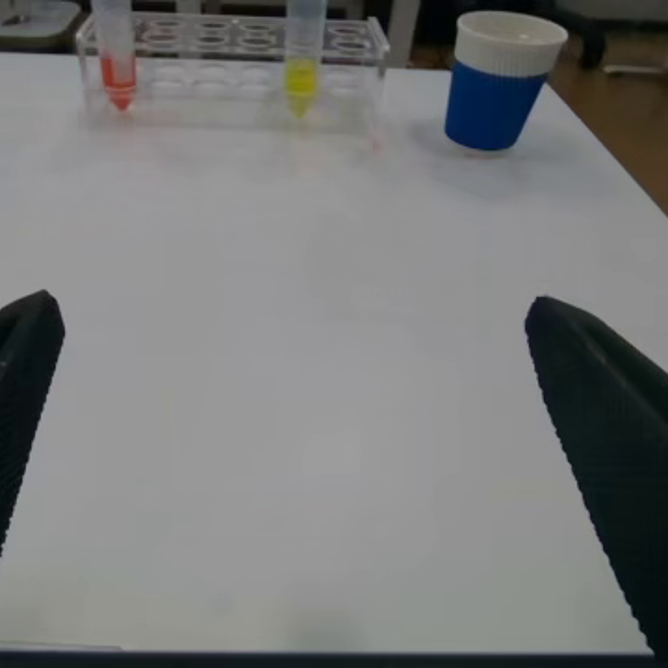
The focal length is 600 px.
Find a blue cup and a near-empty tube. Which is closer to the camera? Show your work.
Blue cup: pixel (507, 43), depth: about 41.6 cm
Near-empty tube: pixel (119, 73), depth: about 48.3 cm
Comparison: 41.6 < 48.3
Closer: blue cup
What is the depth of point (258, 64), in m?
0.539
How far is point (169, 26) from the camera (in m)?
0.522
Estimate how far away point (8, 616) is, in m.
0.219
